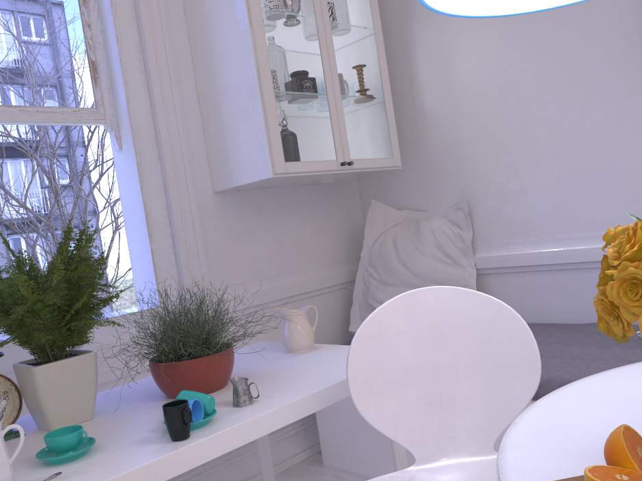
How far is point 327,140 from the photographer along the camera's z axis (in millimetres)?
2527

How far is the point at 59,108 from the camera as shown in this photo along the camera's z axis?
228cm

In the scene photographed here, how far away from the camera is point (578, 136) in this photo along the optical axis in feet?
7.95

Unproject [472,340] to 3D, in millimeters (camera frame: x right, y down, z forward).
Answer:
(358, 236, 1425)

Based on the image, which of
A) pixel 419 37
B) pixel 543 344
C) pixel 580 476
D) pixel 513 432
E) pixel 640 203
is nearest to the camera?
pixel 580 476

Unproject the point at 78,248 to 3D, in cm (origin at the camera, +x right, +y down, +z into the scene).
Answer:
(-61, 2, 152)

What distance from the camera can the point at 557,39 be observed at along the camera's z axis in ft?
7.98

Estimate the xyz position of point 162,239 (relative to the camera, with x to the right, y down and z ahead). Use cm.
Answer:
(-64, 0, 242)

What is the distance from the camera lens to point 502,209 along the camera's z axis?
8.81ft

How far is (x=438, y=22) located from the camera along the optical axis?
280cm

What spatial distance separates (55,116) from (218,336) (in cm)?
111

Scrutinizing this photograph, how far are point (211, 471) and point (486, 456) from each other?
54.7 inches

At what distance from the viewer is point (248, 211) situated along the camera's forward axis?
270cm

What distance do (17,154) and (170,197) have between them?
350cm

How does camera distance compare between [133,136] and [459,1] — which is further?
[133,136]

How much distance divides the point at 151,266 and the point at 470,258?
1418 mm

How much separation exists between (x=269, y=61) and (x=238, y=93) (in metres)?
0.18

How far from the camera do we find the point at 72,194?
5.53 m

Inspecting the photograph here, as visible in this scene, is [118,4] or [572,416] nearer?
[572,416]

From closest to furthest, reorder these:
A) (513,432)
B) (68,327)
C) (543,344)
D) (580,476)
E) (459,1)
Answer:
(580,476) < (513,432) < (459,1) < (68,327) < (543,344)

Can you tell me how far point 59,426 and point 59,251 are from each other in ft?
1.43

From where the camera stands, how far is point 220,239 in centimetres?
258

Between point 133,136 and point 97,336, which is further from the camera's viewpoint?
point 133,136
